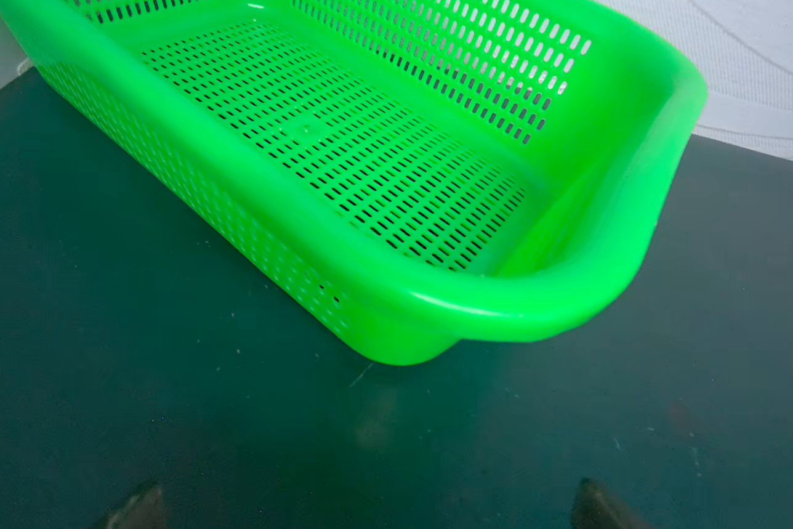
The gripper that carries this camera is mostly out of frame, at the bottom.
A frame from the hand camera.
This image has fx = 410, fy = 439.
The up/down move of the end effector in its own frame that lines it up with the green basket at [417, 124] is 1.6 inches up.
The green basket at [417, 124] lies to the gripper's right.
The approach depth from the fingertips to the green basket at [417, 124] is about 10.6 inches.
